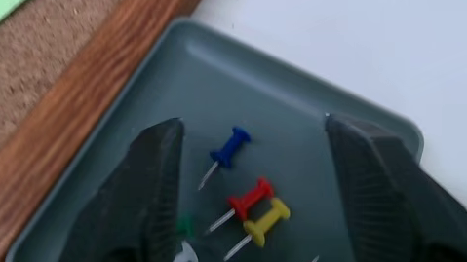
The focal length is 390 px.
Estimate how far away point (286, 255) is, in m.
0.113
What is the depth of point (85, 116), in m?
0.112
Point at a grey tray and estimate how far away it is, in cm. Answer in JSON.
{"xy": [200, 78], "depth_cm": 13.6}
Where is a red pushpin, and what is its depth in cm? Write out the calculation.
Position in the image: (241, 205)
Edges: (208, 233), (268, 182)
Apparent span = √((268 − 208)² + (233 − 182)²) = 79 px
Actual span ≈ 2.4 cm
Distance = focal length × actual span / apparent span = 390 × 2.4 / 79 = 11.8 cm
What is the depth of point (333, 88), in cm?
13.5
